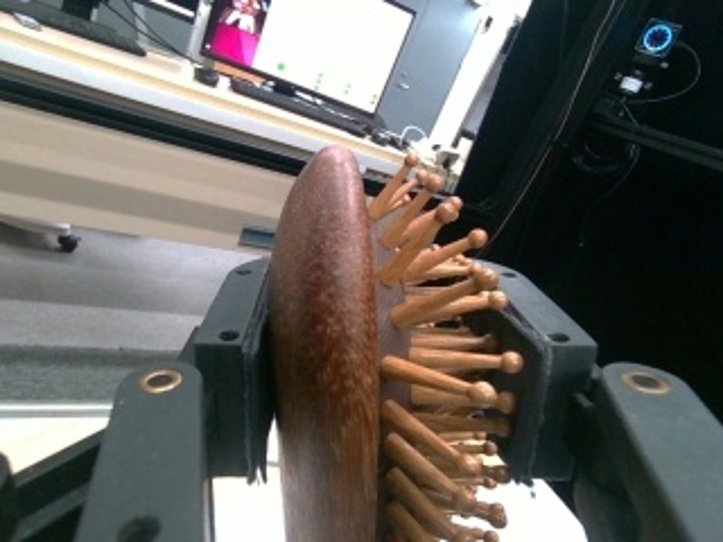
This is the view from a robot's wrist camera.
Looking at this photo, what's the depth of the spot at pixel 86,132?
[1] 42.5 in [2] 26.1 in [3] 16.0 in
[1] 42.5 in
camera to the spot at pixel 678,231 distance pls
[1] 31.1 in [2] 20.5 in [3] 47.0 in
[3] 47.0 in
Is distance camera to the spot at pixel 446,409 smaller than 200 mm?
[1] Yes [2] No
[1] Yes
